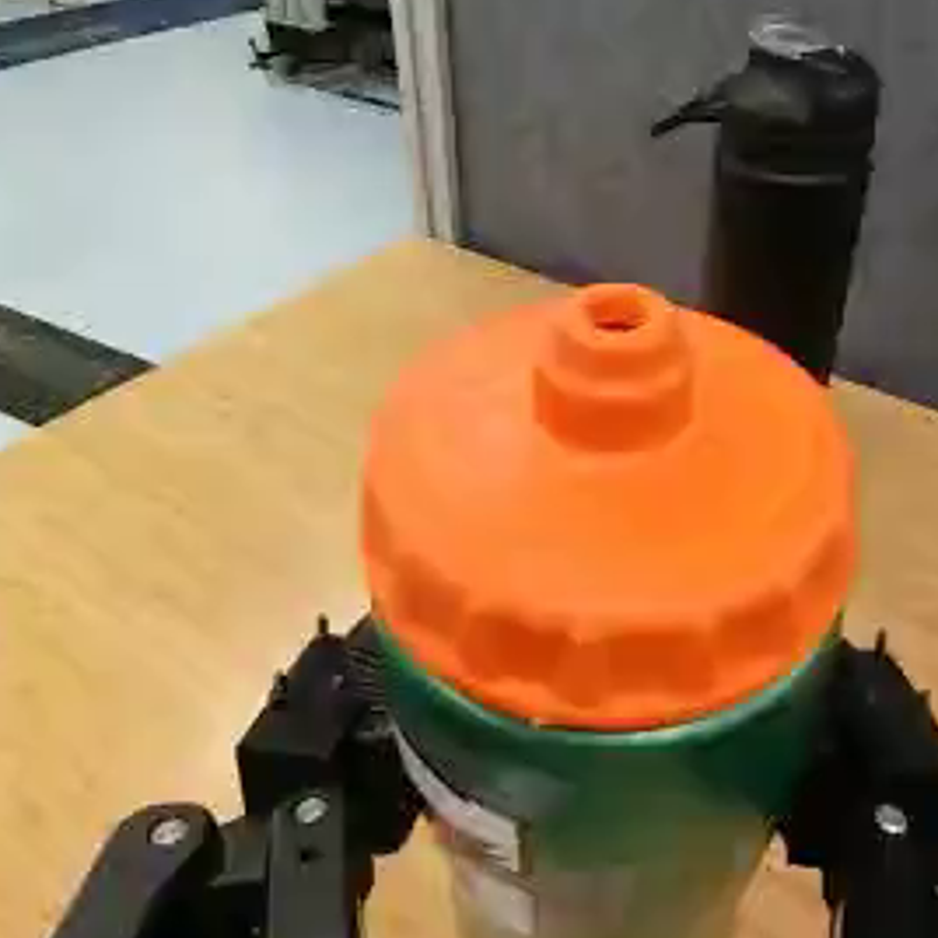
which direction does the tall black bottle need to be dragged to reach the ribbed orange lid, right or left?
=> left
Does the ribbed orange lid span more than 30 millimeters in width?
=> yes
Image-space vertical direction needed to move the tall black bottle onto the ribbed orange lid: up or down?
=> down
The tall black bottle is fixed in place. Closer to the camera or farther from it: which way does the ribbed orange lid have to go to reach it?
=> farther
